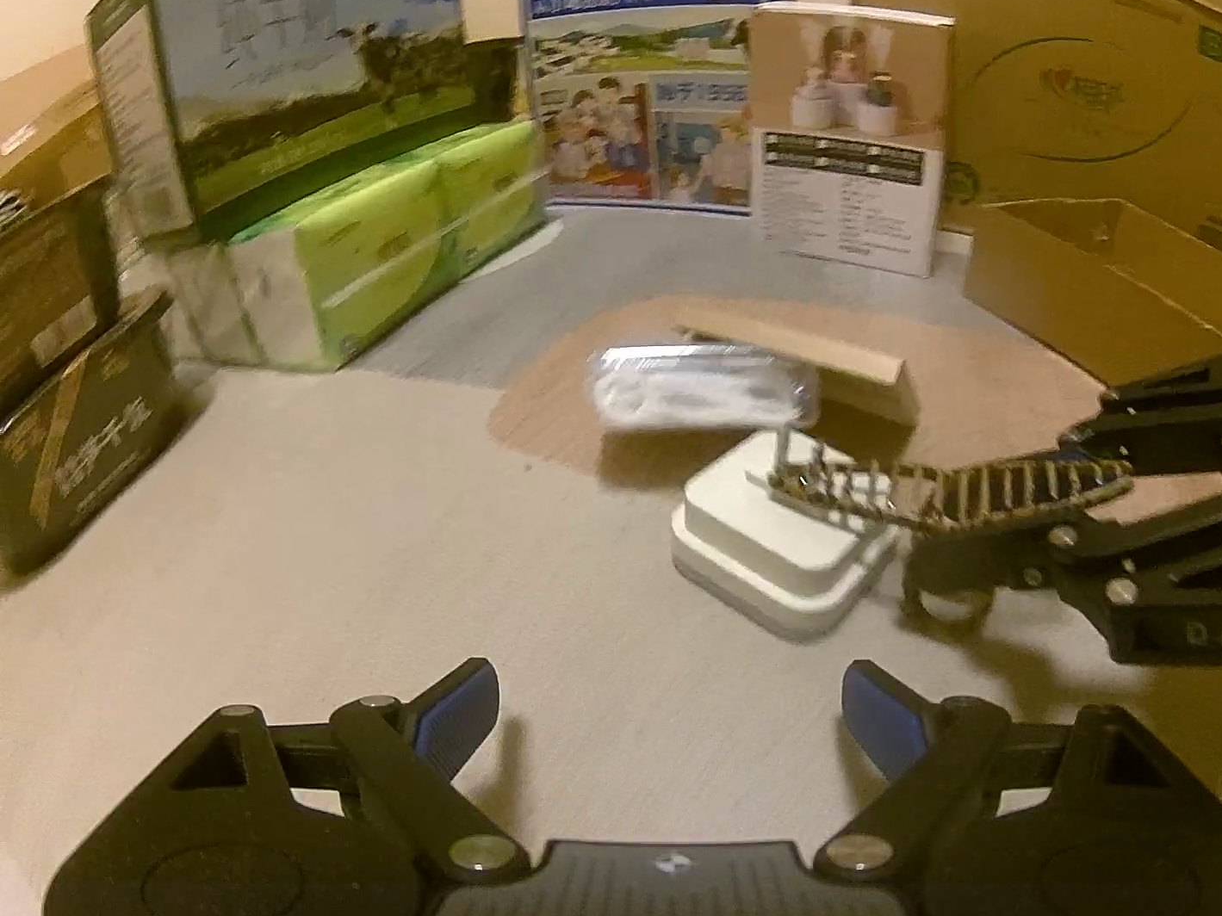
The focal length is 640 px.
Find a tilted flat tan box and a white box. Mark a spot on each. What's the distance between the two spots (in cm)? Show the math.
Tilted flat tan box: at (862, 380), depth ~ 21.6 cm
White box: at (776, 553), depth ~ 18.0 cm
Offset across the image ~ 6.9 cm
Depth offset = 21.6 - 18.0 = 3.6 cm
Total distance = sqrt(offset across the image**2 + depth offset**2) = sqrt(6.9**2 + 3.6**2) = 7.8 cm
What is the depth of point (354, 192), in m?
0.31
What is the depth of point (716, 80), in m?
0.42
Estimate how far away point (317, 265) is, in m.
0.29
